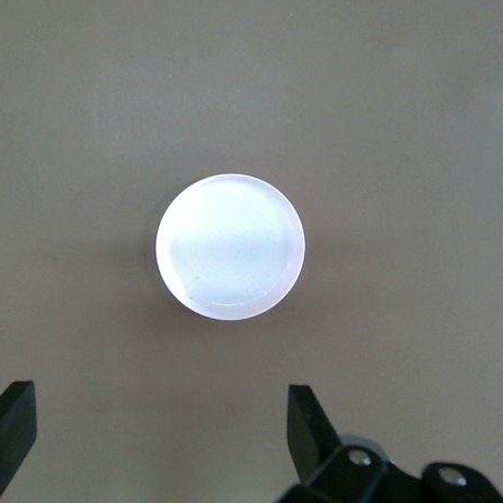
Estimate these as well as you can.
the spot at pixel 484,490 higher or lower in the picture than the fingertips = lower
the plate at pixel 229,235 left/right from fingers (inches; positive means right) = 2.4
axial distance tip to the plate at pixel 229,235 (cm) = 38.9
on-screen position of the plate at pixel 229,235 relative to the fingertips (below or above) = above
